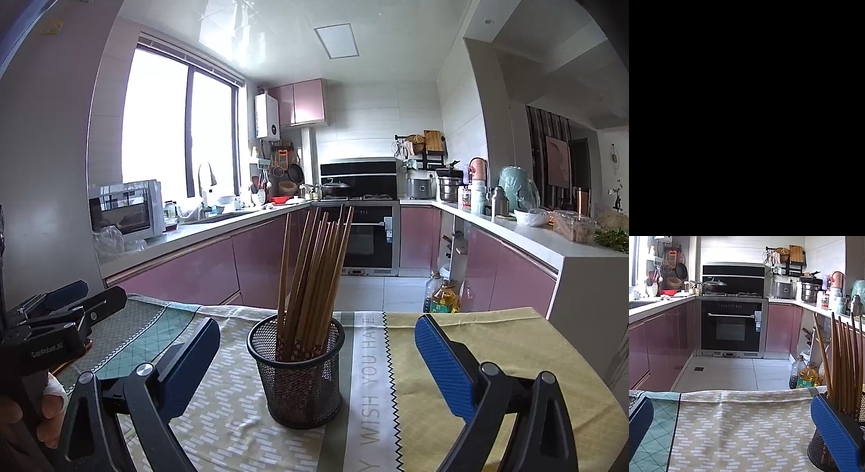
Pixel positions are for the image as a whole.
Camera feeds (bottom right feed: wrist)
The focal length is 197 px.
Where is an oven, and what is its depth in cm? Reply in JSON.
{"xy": [734, 326], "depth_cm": 248.7}
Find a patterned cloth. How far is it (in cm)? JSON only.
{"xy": [740, 453], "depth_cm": 25.4}
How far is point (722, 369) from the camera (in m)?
2.267
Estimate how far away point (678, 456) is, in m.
0.240
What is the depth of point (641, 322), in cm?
102.8
